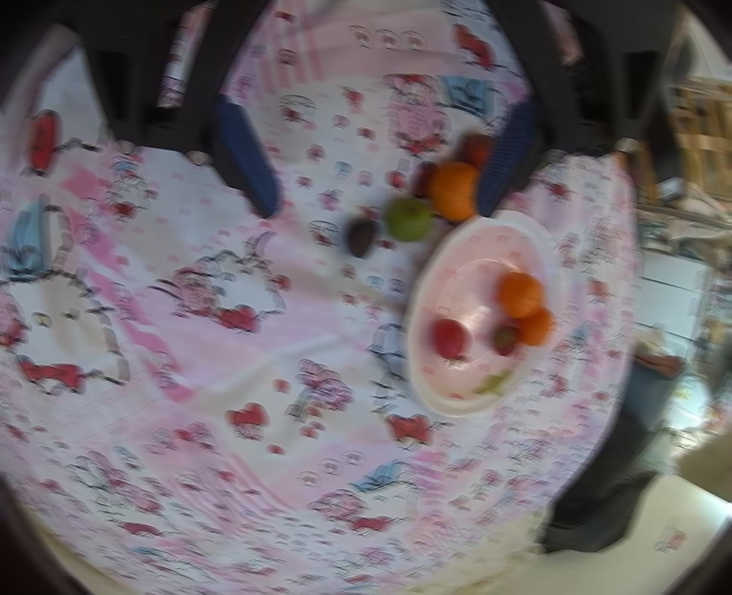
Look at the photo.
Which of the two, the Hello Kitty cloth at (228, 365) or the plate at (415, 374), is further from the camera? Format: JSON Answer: {"answer": "plate"}
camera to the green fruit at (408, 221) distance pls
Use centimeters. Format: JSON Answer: {"answer_cm": 17.9}
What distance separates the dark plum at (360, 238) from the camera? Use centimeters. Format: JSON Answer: {"answer_cm": 17.5}
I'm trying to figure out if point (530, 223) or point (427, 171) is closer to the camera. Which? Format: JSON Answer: {"answer": "point (427, 171)"}
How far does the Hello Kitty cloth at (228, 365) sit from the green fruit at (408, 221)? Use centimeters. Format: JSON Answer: {"answer_cm": 15.1}
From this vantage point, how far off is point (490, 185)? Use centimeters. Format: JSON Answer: {"answer_cm": 9.3}
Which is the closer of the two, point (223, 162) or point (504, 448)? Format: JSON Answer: {"answer": "point (223, 162)"}
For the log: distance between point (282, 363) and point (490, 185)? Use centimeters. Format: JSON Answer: {"answer_cm": 16.6}
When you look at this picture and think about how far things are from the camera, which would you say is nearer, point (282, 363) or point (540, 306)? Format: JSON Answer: {"answer": "point (282, 363)"}
